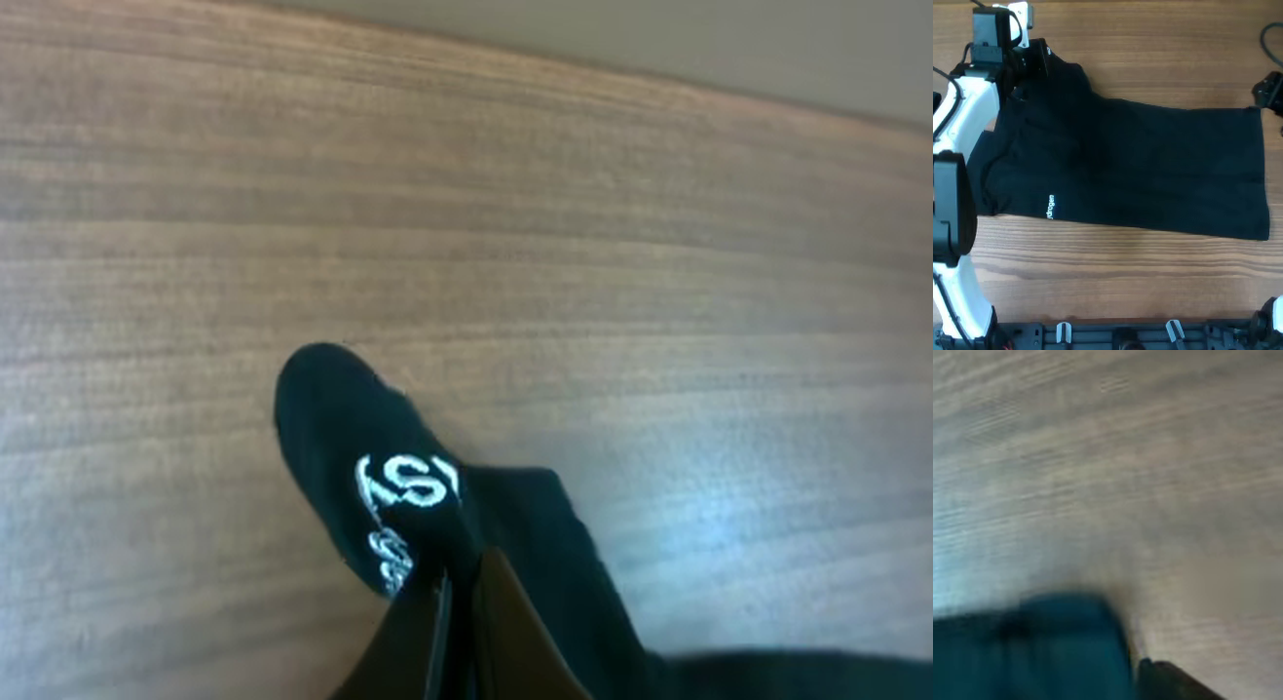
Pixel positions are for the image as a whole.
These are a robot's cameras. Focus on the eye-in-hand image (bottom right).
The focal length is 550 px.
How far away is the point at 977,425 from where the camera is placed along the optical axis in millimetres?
178

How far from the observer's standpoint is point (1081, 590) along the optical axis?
0.173 metres

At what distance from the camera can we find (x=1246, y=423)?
166 millimetres

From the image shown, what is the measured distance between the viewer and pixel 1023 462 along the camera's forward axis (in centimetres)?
17.6

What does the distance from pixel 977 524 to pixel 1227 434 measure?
80mm

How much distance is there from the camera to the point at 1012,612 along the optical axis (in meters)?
0.176

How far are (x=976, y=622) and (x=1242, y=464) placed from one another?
9.3cm

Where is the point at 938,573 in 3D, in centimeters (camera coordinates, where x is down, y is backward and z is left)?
(1.7, -18.0, 5.6)

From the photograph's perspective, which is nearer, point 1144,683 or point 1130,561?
point 1144,683

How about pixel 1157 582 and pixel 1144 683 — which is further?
pixel 1157 582

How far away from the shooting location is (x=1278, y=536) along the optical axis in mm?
164

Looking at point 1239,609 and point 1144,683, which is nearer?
point 1144,683

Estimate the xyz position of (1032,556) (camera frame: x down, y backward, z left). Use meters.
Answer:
(0.010, -0.175, 0.024)

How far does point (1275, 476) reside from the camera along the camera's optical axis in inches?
6.48

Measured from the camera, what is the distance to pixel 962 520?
0.587 ft

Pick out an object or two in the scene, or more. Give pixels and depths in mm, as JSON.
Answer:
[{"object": "garment", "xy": [966, 663], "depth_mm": 177}]

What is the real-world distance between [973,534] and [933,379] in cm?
5.6

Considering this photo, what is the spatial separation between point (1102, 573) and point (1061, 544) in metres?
0.015
